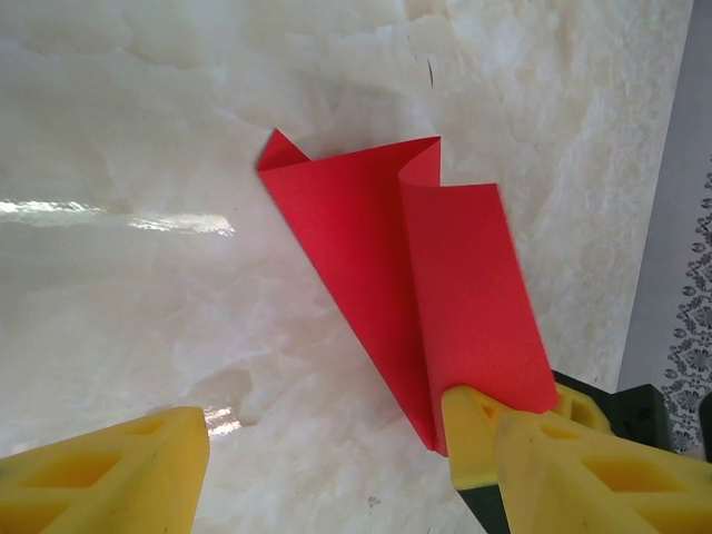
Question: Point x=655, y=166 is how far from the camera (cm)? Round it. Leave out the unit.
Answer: 52

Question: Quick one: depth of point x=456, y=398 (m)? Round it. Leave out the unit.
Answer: 0.16

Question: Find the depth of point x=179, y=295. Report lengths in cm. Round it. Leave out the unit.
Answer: 14

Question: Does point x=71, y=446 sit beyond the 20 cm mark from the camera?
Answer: Nope.

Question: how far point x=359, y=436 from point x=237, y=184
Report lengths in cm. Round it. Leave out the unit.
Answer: 14

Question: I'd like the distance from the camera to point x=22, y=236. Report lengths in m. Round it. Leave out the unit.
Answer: 0.11

